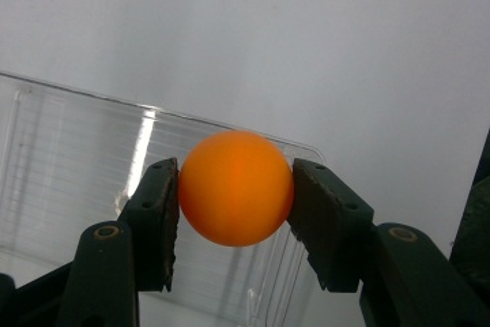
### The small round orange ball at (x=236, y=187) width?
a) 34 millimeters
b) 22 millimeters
a

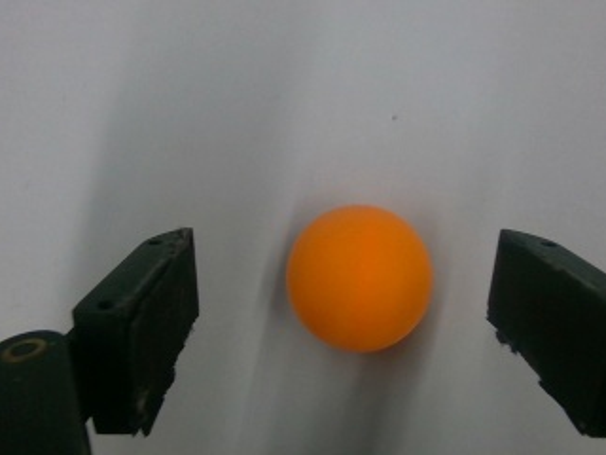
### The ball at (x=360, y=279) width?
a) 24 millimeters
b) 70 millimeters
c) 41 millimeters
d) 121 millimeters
c

